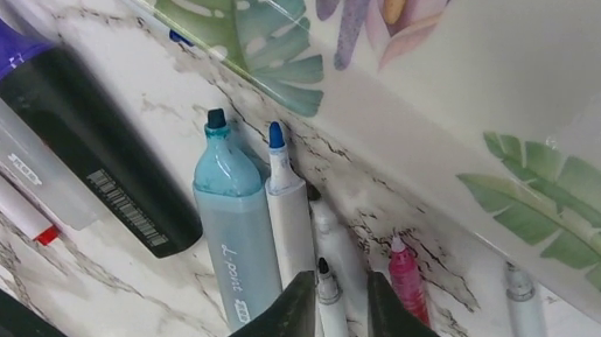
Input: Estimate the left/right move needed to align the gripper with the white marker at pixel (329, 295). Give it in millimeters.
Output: 5 mm left, roughly.
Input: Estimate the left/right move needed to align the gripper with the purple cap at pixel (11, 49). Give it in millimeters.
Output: 93 mm left, roughly.
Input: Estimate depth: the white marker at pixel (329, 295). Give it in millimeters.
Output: Roughly 161 mm from the viewpoint.
